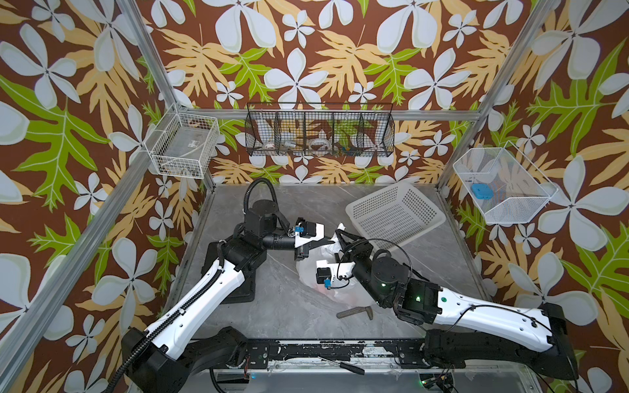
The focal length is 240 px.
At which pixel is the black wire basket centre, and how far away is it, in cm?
(289, 128), 100.9 cm
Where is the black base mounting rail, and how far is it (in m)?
(410, 349), 0.766 m
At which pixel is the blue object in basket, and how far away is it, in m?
(482, 191), 0.841 m
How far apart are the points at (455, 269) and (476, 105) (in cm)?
64.9
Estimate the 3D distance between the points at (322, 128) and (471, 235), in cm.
78.6
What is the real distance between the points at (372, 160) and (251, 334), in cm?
88.8
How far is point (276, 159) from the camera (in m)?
1.15
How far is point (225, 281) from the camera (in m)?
0.47
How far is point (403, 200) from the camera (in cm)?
113.0
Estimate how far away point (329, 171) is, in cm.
121.4
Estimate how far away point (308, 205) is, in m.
1.15
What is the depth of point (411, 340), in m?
0.79
